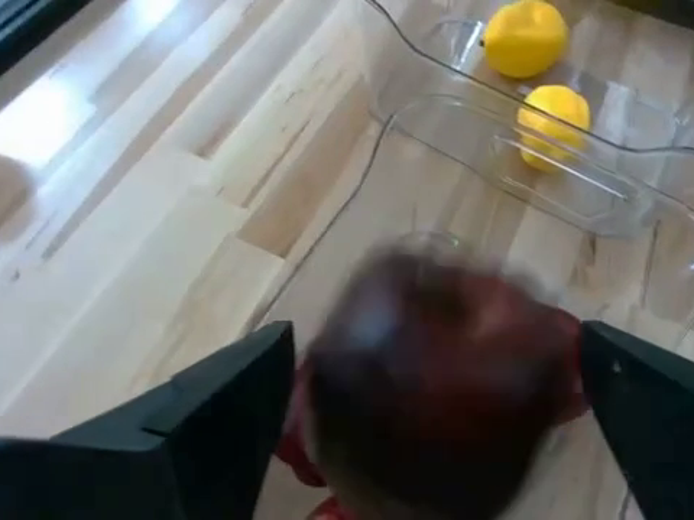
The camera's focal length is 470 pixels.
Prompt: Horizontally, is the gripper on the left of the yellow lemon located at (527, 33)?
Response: yes

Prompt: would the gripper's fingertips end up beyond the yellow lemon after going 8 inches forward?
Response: no

